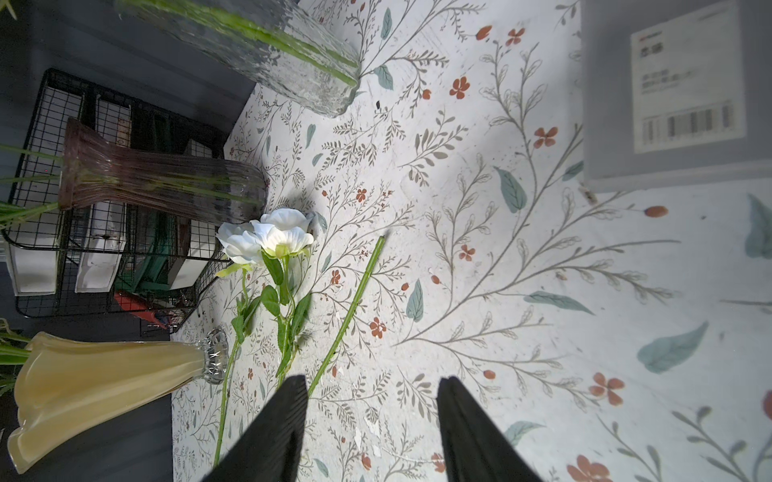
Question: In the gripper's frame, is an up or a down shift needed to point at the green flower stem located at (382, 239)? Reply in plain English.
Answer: For pointing at the green flower stem located at (382, 239), the required vertical shift in the end effector's frame is down.

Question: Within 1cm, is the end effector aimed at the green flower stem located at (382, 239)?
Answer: Nope

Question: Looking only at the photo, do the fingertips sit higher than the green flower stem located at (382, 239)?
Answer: Nope.

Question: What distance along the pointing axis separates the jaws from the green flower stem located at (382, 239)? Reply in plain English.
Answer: In the pointing direction, the distance still to close between the jaws and the green flower stem located at (382, 239) is 0.159m.

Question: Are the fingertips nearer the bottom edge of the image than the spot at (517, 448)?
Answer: Nope.

